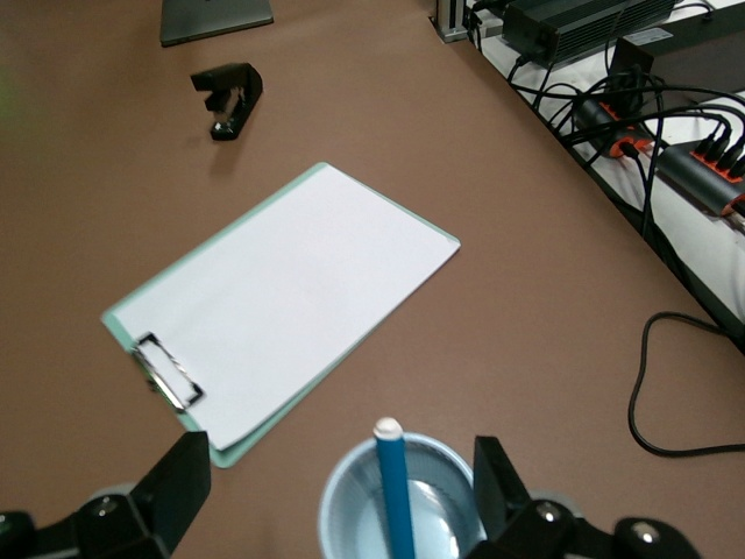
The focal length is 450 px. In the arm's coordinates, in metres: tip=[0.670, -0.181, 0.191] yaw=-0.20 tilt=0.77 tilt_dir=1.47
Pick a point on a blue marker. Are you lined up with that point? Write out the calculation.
Blue marker: at (395, 490)
Spot straight below the gripper: (384, 522)
Error right in the picture ≈ 0.011 m
Error up in the picture ≈ 0.004 m
Picture right, in the arm's axes = (cos(yaw), sin(yaw)) = (cos(-0.20), sin(-0.20)) = (0.980, -0.199)
Picture up, in the arm's axes = (-sin(yaw), cos(yaw)) = (0.199, 0.980)
Move = error right × picture right + error up × picture up = 0.011 × (0.980, -0.199) + 0.004 × (0.199, 0.980) = (0.012, 0.002) m
Goal = tip + move = (0.670, -0.181) + (0.012, 0.002) = (0.682, -0.179) m
Length of the move = √(0.012² + 0.002²) = 0.012 m
Lined up (within 0.02 m)? 0.012 < 0.02, so yes
